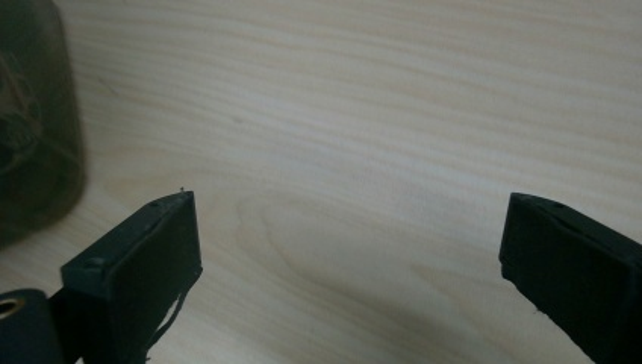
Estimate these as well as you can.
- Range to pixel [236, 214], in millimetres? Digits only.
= 154
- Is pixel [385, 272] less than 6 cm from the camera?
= Nope
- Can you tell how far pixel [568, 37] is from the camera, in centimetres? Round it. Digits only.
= 18
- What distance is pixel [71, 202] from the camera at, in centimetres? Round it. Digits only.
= 16
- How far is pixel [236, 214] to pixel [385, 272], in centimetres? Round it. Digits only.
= 7
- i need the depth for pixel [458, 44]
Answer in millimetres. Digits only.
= 182
